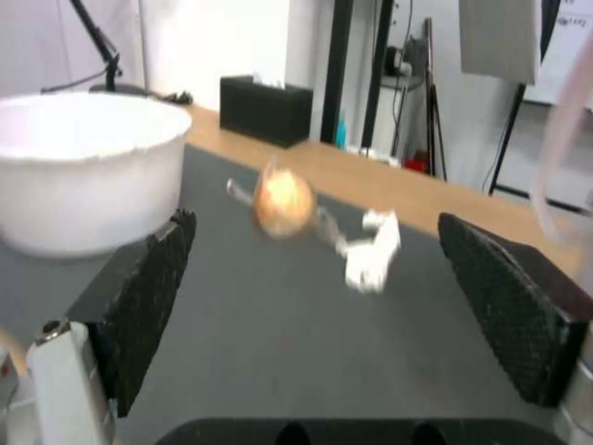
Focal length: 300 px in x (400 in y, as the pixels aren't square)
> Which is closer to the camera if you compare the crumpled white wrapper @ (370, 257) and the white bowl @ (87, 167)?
The white bowl.
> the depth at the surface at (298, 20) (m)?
Approx. 0.791 m.
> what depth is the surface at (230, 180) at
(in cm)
Approx. 49.6 cm.
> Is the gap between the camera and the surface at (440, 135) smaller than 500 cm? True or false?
True.
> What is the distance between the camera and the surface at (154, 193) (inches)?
Approx. 13.4 in.
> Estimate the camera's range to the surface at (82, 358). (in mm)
Approx. 64 mm.
